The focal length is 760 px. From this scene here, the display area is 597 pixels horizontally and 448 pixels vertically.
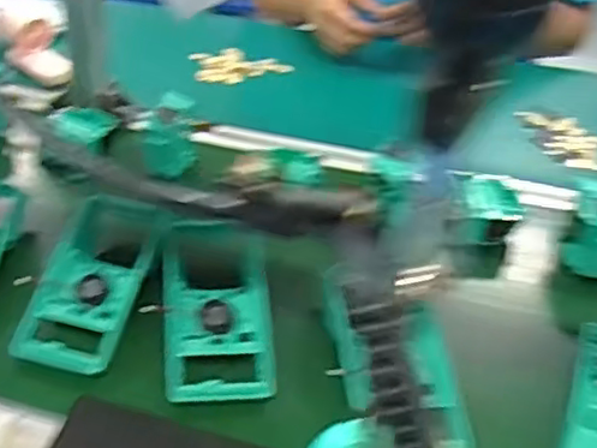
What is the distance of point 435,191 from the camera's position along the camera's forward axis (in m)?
0.796

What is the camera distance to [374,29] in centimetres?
101.3

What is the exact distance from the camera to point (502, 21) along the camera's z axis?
1.172 metres

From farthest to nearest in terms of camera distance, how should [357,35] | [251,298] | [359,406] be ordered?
[357,35] > [251,298] > [359,406]

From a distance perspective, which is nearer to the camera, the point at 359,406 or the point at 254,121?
the point at 359,406

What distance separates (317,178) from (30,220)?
312 millimetres

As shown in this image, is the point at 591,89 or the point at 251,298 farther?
the point at 591,89

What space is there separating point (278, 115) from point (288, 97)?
1.26 inches

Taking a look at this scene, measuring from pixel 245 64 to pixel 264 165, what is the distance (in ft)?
0.962

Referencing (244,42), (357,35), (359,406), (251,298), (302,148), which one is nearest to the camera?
(359,406)

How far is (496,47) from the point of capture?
118.7 centimetres

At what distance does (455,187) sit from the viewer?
2.624ft

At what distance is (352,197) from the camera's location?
0.797 m

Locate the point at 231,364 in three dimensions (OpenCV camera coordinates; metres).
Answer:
(-0.057, 0.116, 0.640)

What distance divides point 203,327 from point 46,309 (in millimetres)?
137

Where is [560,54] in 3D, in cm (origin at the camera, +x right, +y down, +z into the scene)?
(38.5, -25.4, 117.3)

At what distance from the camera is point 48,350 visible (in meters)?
0.624

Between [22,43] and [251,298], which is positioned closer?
[251,298]

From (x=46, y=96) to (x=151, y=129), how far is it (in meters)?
0.196

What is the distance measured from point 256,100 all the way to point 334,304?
0.548m

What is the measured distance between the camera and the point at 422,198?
0.787 metres

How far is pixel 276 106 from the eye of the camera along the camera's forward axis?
115.9cm

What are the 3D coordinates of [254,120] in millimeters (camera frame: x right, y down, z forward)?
(-69, -157, 1146)
